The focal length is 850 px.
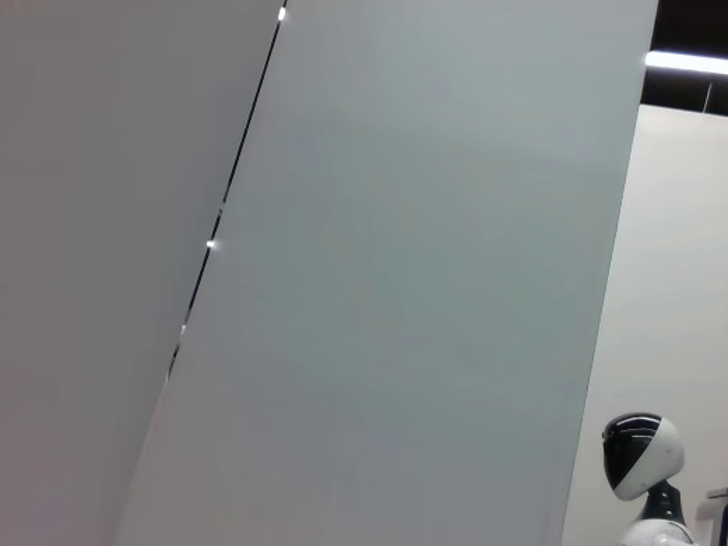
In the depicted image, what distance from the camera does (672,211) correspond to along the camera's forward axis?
9.524 feet

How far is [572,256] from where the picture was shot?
32.58 inches

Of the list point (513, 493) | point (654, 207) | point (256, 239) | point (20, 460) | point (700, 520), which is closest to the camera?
point (20, 460)

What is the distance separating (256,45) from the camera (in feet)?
2.947

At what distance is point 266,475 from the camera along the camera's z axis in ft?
2.635

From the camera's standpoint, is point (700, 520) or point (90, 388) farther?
point (700, 520)

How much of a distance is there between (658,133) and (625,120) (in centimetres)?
237.5

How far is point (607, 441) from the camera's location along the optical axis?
2.017m

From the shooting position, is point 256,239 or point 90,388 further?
point 256,239

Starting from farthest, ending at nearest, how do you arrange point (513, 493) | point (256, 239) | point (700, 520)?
point (700, 520) → point (256, 239) → point (513, 493)

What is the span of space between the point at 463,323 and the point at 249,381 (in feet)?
0.706

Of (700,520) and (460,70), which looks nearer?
(460,70)

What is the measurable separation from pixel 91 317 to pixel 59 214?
10.5 centimetres

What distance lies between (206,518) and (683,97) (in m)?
3.422

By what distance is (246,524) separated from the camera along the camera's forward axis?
792 millimetres

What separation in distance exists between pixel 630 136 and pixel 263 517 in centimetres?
51.8

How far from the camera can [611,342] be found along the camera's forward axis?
2.761m

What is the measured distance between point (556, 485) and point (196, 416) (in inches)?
13.55

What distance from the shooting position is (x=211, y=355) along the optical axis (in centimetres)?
84.4

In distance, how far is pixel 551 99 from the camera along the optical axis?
0.880 metres

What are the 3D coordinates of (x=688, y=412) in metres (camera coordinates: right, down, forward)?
(1.011, 0.436, 2.651)

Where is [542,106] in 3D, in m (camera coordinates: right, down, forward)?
(0.186, -0.173, 0.879)

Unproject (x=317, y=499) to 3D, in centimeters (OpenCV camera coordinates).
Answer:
(-4.2, 20.9, 79.0)
